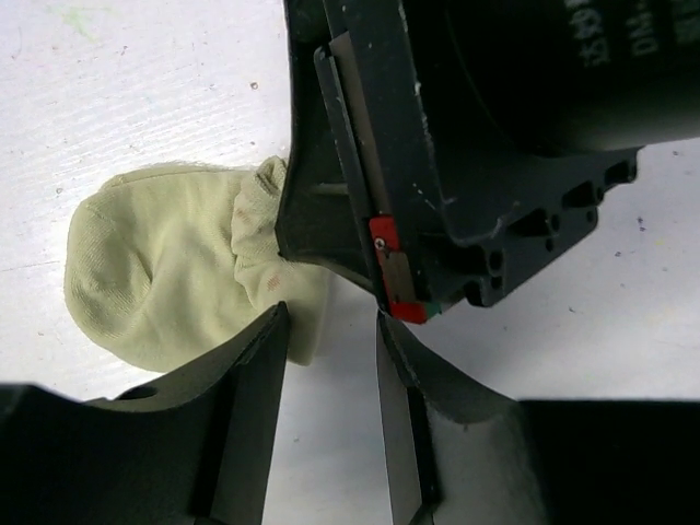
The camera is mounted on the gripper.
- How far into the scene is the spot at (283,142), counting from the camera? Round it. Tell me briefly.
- Maybe 17 cm.
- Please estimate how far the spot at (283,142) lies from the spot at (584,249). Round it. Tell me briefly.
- It comes to 13 cm.
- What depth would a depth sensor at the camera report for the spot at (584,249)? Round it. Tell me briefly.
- Somewhere near 18 cm.
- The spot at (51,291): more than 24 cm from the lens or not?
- no
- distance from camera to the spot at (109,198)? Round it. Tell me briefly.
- The depth is 16 cm.
